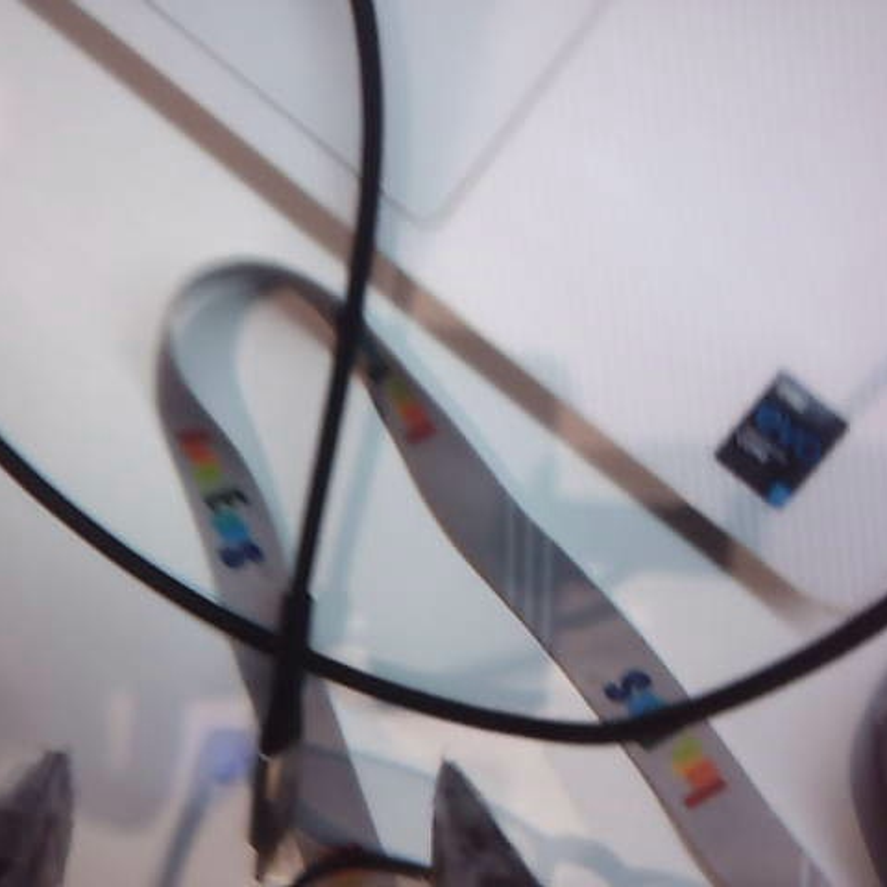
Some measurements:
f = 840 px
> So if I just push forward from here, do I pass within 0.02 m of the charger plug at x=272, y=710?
Nope.
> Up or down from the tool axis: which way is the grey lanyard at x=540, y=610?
Down.
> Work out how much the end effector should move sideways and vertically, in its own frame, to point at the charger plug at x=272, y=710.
0.002 m left; 0.036 m down.
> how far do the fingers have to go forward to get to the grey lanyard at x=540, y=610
About 0.050 m.
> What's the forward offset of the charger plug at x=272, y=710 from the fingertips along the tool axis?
About 0.039 m.
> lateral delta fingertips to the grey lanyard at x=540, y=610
0.045 m right.
